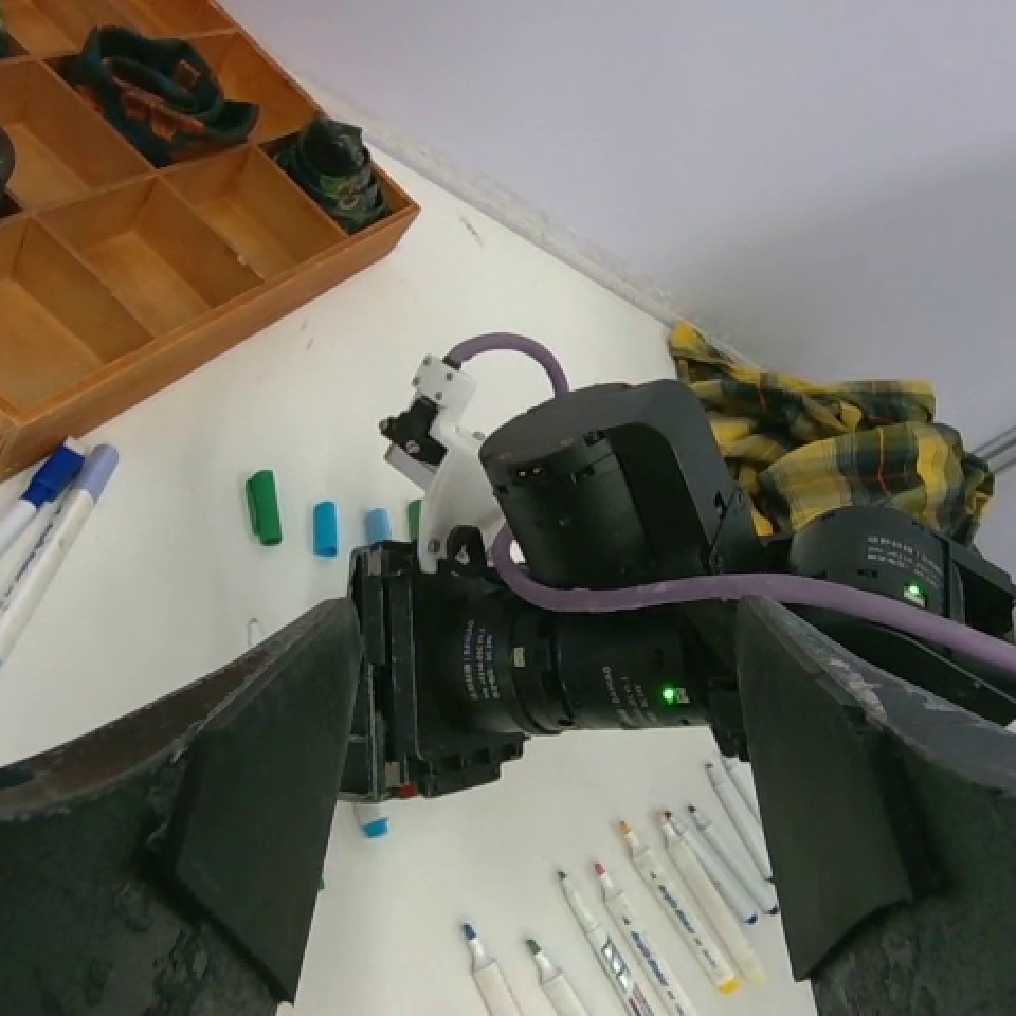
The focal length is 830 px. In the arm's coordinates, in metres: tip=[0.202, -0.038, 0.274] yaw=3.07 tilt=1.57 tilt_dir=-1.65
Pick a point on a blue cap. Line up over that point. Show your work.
Blue cap: pixel (62, 466)
Spot straight below the gripper: (130, 911)
Error right in the image ~ -0.086 m
Error up in the image ~ 0.172 m
Image right, in the arm's axes = (cos(yaw), sin(yaw)) = (cos(3.07), sin(3.07)) = (-0.997, 0.072)
Image up, in the arm's axes = (-sin(yaw), cos(yaw)) = (-0.072, -0.997)
Move = error right * image right + error up * image up = -0.086 * (-0.997, 0.072) + 0.172 * (-0.072, -0.997) = (0.073, -0.178) m
Target = tip + move = (0.202, -0.038) + (0.073, -0.178) = (0.275, -0.216) m
Distance to move = sqrt(0.073**2 + (-0.178)**2) = 0.192 m
Already lined up (within 0.02 m)? 0.192 >= 0.02, so no
